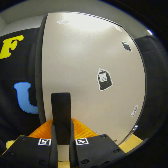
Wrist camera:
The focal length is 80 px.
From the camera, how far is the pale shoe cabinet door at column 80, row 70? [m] Approximately 0.152 metres.
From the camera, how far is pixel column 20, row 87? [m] Approximately 0.436 metres.
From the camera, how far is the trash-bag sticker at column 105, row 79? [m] Approximately 0.167 metres.
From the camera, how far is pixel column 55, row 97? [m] Approximately 0.102 metres.
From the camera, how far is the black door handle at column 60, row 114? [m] Approximately 0.104 metres.
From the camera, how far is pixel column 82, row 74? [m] Approximately 0.153 metres.
